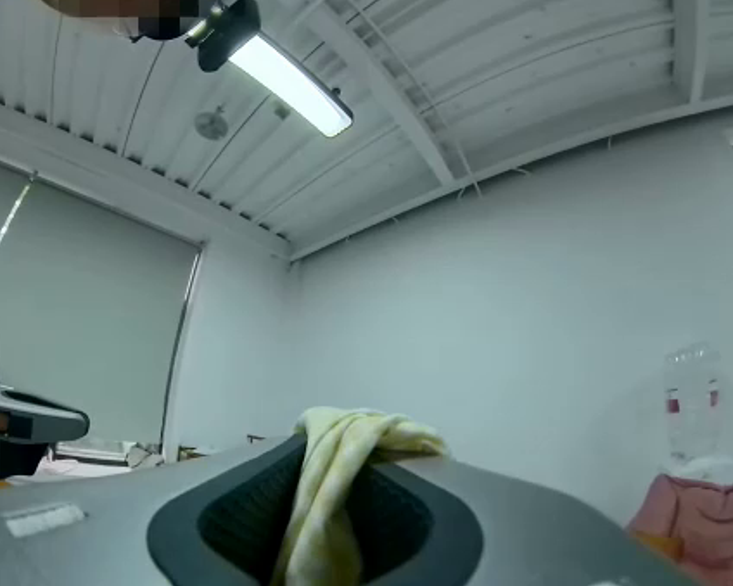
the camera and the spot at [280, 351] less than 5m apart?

yes

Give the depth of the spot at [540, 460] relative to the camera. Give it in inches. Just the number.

42.8

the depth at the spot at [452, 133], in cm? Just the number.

155.7

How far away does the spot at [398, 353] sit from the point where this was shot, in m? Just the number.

1.802

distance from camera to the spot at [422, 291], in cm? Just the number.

185.3

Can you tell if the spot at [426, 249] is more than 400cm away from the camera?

no

